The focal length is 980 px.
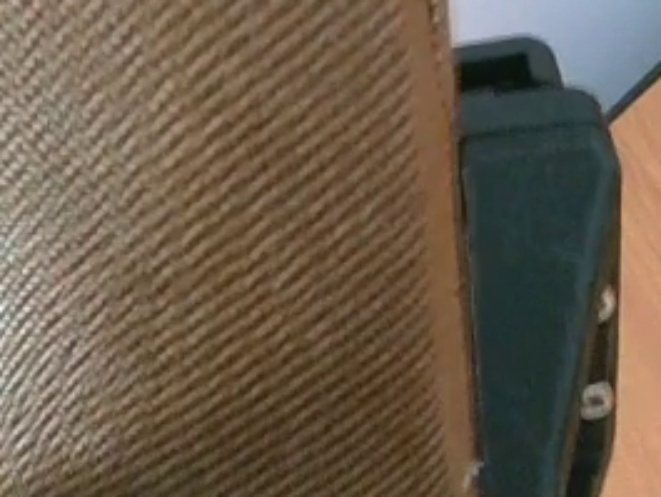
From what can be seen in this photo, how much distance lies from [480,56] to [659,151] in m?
0.415

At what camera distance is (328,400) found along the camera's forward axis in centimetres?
7.6

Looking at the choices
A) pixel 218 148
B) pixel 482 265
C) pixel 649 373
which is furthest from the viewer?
pixel 649 373

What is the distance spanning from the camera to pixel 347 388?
0.076 m

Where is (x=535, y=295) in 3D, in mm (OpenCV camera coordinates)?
(25, 6, 125)

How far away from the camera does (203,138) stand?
0.068m

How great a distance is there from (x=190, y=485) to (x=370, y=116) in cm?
3.3

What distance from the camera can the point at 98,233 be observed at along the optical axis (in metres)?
0.071

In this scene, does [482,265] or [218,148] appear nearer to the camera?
[218,148]

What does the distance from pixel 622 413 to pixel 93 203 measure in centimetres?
43.5

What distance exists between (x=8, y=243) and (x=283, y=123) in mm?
23

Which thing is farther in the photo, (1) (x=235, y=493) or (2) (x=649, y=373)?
(2) (x=649, y=373)

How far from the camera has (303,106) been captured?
68mm

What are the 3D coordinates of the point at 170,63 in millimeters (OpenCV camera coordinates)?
(-11, -13, 67)

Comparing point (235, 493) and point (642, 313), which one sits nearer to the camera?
point (235, 493)

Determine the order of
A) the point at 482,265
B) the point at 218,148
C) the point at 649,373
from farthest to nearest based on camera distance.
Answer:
the point at 649,373
the point at 482,265
the point at 218,148

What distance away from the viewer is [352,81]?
0.223ft

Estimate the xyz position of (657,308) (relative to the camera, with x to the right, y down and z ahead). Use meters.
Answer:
(0.154, 0.028, 0.485)

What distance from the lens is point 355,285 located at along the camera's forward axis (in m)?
0.073

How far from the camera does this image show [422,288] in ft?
0.246

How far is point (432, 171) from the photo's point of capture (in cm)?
7.3

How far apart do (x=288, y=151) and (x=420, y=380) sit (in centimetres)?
2.2

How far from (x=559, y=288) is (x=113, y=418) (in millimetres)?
68
